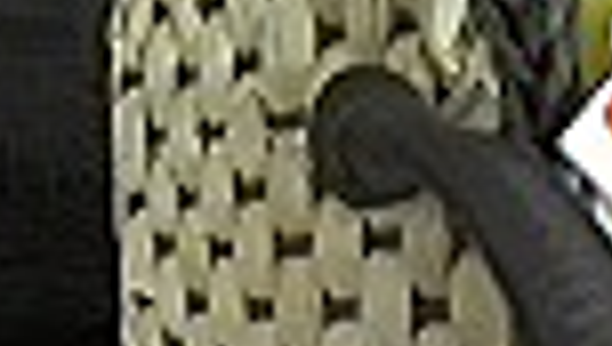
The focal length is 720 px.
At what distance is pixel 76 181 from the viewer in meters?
0.888

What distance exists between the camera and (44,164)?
34.33 inches

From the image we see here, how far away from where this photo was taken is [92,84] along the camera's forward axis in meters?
0.912

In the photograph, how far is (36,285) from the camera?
2.774 feet

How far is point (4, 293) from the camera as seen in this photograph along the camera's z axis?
82.8 centimetres
